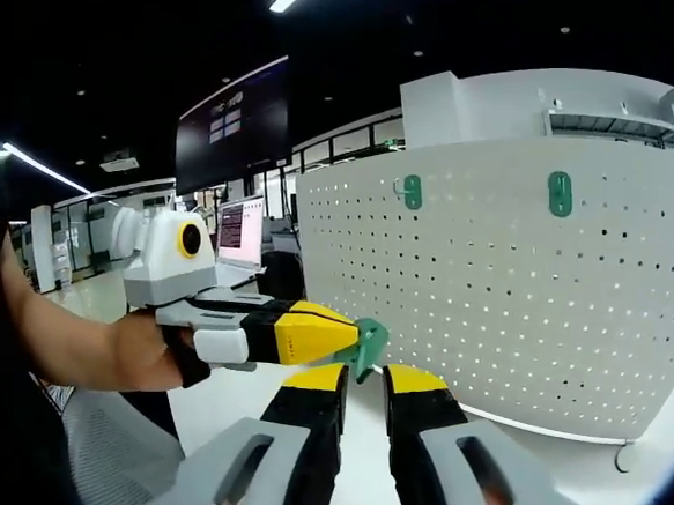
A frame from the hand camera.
**distance from the white pegboard at (508,279) to the point at (503,162)?**
About 0.127 m.

**Looking from the camera, how much further away is the point at (458,108) than the point at (467,414)?**
About 1.864 m.

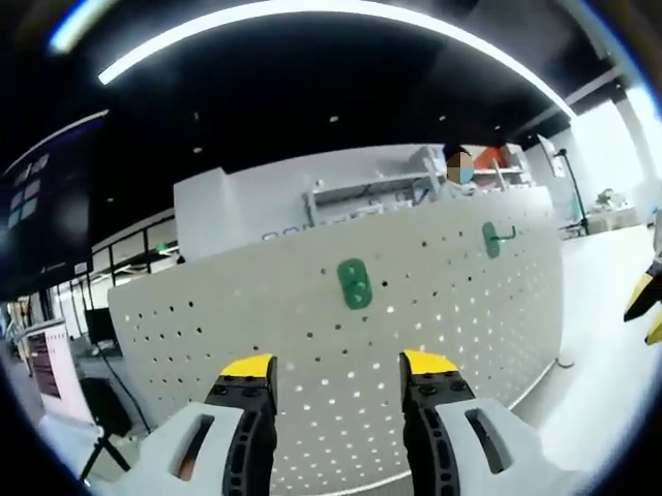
**distance from the point at (423,182) to the white pegboard at (269,341)?**
About 2.947 m.

